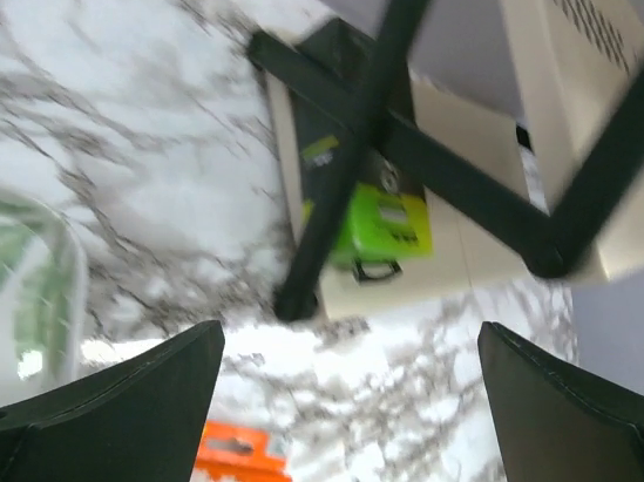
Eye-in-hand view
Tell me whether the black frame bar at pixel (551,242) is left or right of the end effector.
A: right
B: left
A: right
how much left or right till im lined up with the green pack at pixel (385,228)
0.7 inches right
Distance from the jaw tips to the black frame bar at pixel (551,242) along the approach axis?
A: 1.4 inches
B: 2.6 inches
B: 2.6 inches
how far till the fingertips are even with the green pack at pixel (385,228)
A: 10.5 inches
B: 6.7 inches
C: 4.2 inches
B: 6.7 inches
